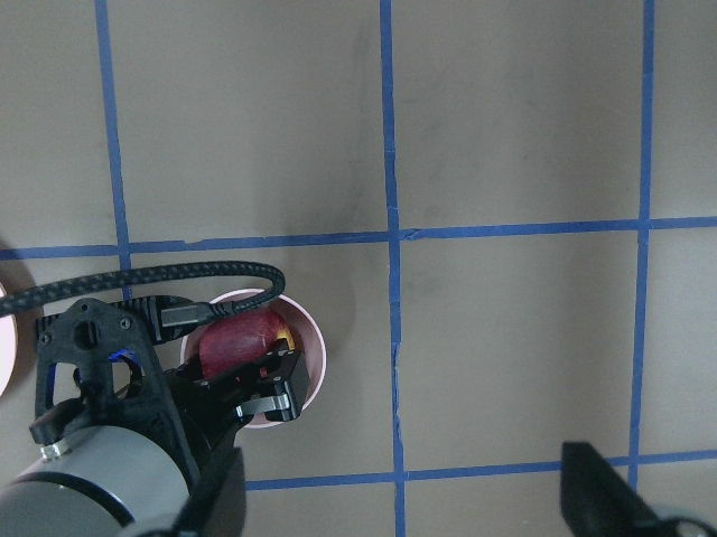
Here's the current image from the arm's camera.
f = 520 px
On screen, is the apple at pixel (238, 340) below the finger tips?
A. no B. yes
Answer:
A
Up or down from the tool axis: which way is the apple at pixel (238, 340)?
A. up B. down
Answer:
B
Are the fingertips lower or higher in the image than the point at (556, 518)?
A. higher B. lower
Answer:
A
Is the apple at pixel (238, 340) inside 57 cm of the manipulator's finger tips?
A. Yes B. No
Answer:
A
